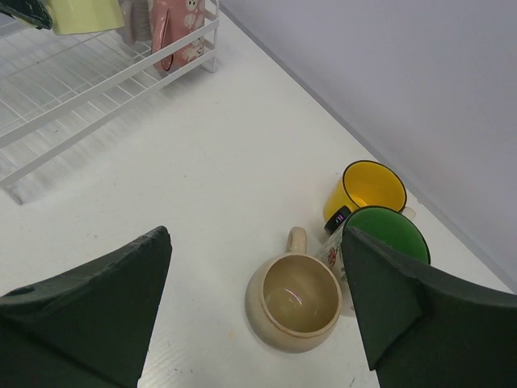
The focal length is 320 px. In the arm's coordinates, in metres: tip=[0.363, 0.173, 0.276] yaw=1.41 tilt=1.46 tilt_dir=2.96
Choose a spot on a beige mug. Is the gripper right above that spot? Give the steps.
Beige mug: pixel (293, 293)
Going straight down, the gripper lands at: (221, 332)
Gap right in the image ≈ 0.085 m
Gap up in the image ≈ 0.046 m
Image right, in the arm's axes = (cos(yaw), sin(yaw)) = (cos(1.41), sin(1.41)) = (0.160, 0.987)
Image up, in the arm's axes = (-sin(yaw), cos(yaw)) = (-0.987, 0.160)
Move = gap right * image right + gap up * image up = 0.085 * (0.160, 0.987) + 0.046 * (-0.987, 0.160) = (-0.032, 0.091) m
Goal = tip + move = (0.363, 0.173) + (-0.032, 0.091) = (0.331, 0.264) m
Distance to move = sqrt((-0.032)^2 + 0.091^2) = 0.096 m
Lined up (within 0.02 m)? 0.096 >= 0.02, so no
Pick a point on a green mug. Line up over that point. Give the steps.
Green mug: pixel (384, 224)
Going straight down, the gripper lands at: (221, 332)
Gap right in the image ≈ 0.181 m
Gap up in the image ≈ 0.110 m
Image right, in the arm's axes = (cos(yaw), sin(yaw)) = (cos(1.41), sin(1.41)) = (0.160, 0.987)
Image up, in the arm's axes = (-sin(yaw), cos(yaw)) = (-0.987, 0.160)
Move = gap right * image right + gap up * image up = 0.181 * (0.160, 0.987) + 0.110 * (-0.987, 0.160) = (-0.080, 0.196) m
Goal = tip + move = (0.363, 0.173) + (-0.080, 0.196) = (0.283, 0.369) m
Distance to move = sqrt((-0.080)^2 + 0.196^2) = 0.212 m
Lined up before the move (within 0.02 m)? 0.212 >= 0.02, so no
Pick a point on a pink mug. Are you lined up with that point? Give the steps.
Pink mug: pixel (174, 18)
Going straight down, the gripper lands at: (221, 332)
Gap right in the image ≈ -0.105 m
Gap up in the image ≈ 0.405 m
Image right, in the arm's axes = (cos(yaw), sin(yaw)) = (cos(1.41), sin(1.41)) = (0.160, 0.987)
Image up, in the arm's axes = (-sin(yaw), cos(yaw)) = (-0.987, 0.160)
Move = gap right * image right + gap up * image up = -0.105 * (0.160, 0.987) + 0.405 * (-0.987, 0.160) = (-0.417, -0.039) m
Goal = tip + move = (0.363, 0.173) + (-0.417, -0.039) = (-0.054, 0.134) m
Distance to move = sqrt((-0.417)^2 + (-0.039)^2) = 0.419 m
Lined up (within 0.02 m)? 0.419 >= 0.02, so no
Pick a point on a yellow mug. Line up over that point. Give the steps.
Yellow mug: pixel (74, 16)
Going straight down, the gripper lands at: (221, 332)
Gap right in the image ≈ -0.200 m
Gap up in the image ≈ 0.300 m
Image right, in the arm's axes = (cos(yaw), sin(yaw)) = (cos(1.41), sin(1.41)) = (0.160, 0.987)
Image up, in the arm's axes = (-sin(yaw), cos(yaw)) = (-0.987, 0.160)
Move = gap right * image right + gap up * image up = -0.200 * (0.160, 0.987) + 0.300 * (-0.987, 0.160) = (-0.328, -0.149) m
Goal = tip + move = (0.363, 0.173) + (-0.328, -0.149) = (0.035, 0.024) m
Distance to move = sqrt((-0.328)^2 + (-0.149)^2) = 0.360 m
Lined up before the move (within 0.02 m)? 0.360 >= 0.02, so no
